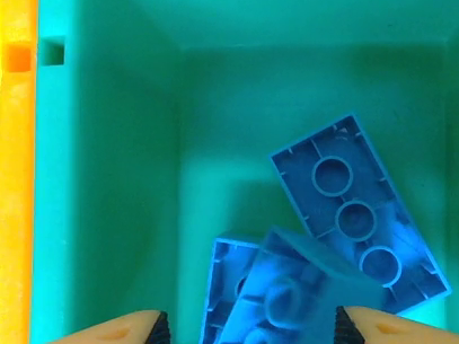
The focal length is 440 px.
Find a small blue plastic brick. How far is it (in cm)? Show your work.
Pixel: (347, 203)
Opposite edges: (310, 135), (407, 310)
Size in pixels = √((407 - 310)² + (310 - 135)²) = 200 px
Real size ≈ 6.3 cm
Distance = focal length × real size / size in pixels = 440 × 6.3 / 200 = 13.9 cm
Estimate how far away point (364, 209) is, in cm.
14.0
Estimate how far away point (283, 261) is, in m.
0.120
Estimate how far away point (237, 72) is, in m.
0.170
